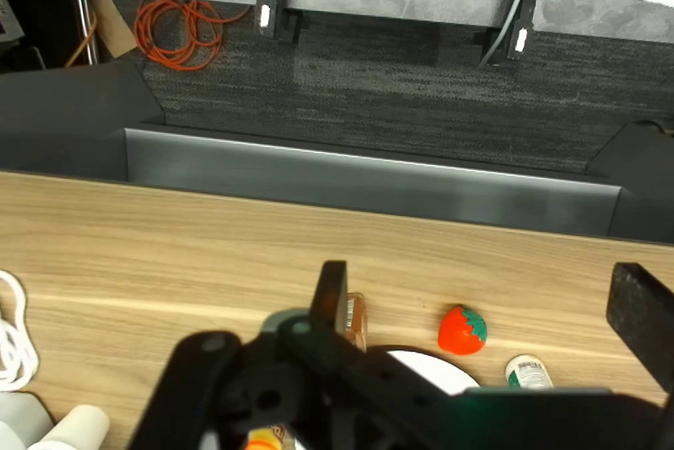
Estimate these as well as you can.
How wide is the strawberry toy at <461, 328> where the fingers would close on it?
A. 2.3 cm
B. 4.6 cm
B
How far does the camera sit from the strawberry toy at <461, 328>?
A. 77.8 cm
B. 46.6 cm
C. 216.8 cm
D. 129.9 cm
B
